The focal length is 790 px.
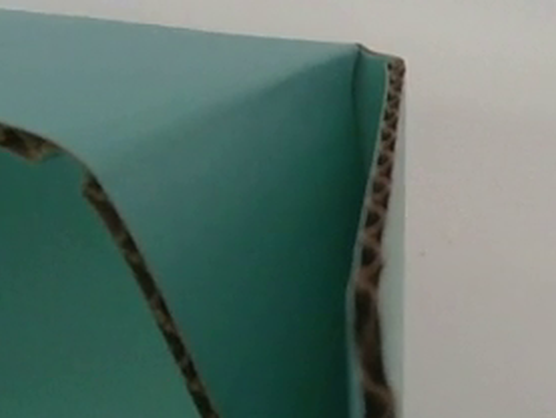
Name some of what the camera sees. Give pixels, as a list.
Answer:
- box [324, 302]

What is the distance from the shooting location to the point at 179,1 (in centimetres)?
34.7

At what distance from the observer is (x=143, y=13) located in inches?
13.47

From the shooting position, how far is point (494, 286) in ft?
0.854

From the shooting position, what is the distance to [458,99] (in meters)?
0.312

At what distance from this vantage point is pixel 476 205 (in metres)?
0.280

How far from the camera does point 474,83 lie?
317 mm

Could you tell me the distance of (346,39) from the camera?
33.3 centimetres

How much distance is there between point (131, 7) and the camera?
1.130 ft
